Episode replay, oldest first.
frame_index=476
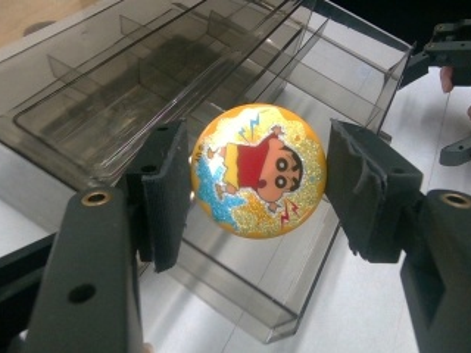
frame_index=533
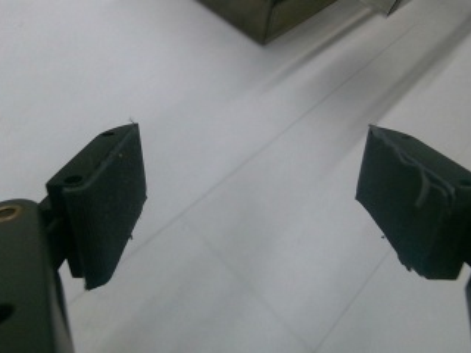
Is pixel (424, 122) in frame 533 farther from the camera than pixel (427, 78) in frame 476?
nope
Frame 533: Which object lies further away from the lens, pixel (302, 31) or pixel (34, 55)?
pixel (302, 31)
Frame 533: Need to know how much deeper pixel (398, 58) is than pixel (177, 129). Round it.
about 6 cm
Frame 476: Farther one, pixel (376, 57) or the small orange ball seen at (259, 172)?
pixel (376, 57)
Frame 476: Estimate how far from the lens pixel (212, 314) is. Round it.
about 19 cm
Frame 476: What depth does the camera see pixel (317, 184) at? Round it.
about 9 cm
